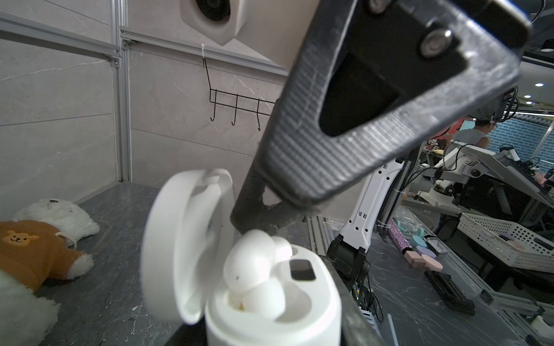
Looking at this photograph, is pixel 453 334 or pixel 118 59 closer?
pixel 453 334

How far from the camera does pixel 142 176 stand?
780 mm

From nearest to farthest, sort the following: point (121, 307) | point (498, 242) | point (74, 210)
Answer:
point (121, 307) < point (74, 210) < point (498, 242)

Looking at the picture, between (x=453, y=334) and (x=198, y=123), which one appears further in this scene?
(x=198, y=123)

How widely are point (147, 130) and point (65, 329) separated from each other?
1.865ft

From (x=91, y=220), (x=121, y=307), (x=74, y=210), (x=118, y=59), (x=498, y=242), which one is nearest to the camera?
(x=121, y=307)

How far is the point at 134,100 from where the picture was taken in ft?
2.28

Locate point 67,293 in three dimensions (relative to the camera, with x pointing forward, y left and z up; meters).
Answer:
(0.360, 0.389, -0.226)

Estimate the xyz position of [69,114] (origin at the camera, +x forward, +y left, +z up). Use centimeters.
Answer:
(53.6, 57.3, 12.8)

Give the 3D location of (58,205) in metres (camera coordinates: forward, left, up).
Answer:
(0.416, 0.469, -0.085)

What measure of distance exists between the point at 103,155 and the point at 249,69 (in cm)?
56.9

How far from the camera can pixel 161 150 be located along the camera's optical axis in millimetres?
744

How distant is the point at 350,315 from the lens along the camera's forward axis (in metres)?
0.06

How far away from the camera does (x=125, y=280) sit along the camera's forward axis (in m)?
0.40

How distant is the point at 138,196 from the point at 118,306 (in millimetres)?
380

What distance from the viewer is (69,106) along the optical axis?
0.53 meters

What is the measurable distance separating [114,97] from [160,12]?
305mm

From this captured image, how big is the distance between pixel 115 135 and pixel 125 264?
468mm

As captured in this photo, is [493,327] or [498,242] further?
[498,242]

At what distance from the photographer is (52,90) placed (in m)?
0.48

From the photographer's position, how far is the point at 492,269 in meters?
0.97

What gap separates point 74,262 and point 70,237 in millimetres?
76

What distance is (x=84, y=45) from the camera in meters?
0.52
